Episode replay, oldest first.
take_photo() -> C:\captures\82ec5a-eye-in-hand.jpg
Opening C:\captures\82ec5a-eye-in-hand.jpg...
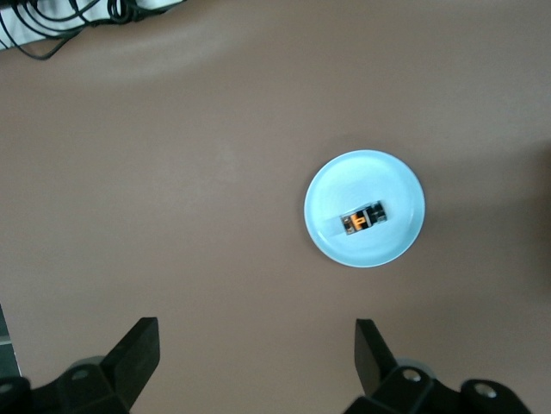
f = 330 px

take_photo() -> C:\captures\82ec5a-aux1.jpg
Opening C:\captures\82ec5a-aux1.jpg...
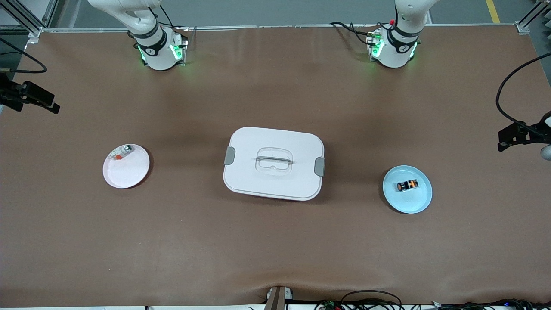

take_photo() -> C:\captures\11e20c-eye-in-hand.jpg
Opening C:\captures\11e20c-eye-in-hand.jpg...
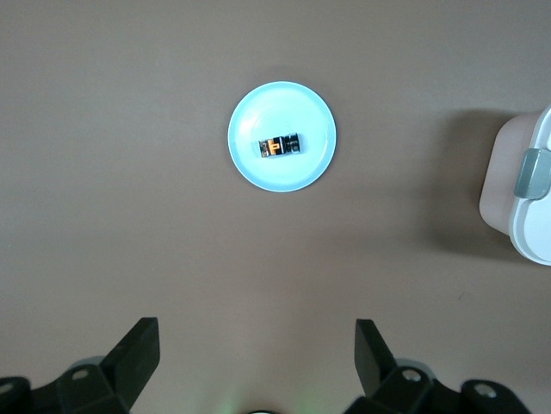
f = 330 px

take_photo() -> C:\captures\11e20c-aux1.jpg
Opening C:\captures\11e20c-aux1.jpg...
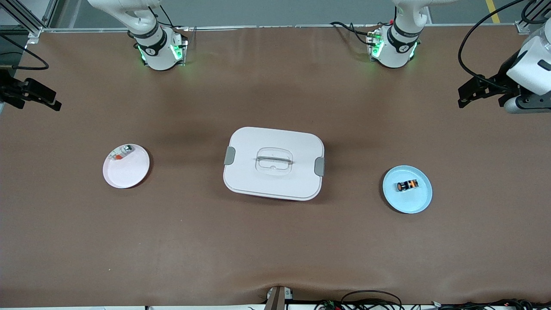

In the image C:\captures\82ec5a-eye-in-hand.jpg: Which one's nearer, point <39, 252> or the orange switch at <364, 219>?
The orange switch at <364, 219>
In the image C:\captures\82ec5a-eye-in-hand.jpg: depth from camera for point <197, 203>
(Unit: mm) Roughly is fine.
574 mm
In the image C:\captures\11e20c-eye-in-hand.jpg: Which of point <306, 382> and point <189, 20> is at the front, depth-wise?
Point <189, 20>
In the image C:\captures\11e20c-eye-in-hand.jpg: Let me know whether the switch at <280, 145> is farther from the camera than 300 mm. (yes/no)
Yes
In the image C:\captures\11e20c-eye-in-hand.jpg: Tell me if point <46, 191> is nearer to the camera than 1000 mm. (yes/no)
Yes
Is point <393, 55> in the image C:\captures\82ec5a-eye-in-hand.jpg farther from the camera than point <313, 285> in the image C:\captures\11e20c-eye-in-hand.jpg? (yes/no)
No
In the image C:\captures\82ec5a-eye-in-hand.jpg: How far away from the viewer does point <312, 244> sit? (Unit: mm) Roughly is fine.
560 mm
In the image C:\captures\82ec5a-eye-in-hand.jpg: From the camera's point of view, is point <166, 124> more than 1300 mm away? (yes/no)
No
